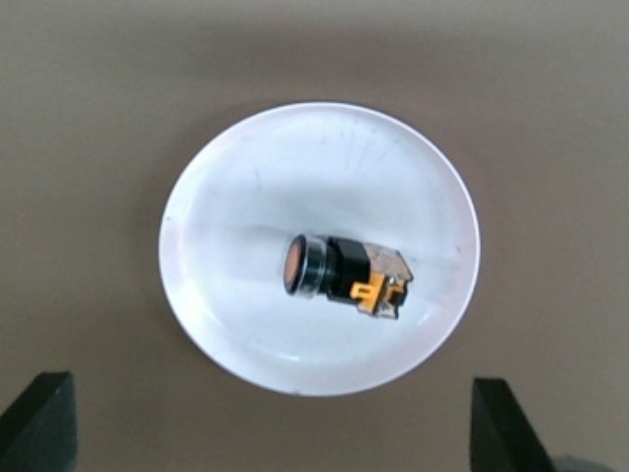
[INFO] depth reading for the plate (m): 0.393
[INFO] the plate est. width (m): 0.186
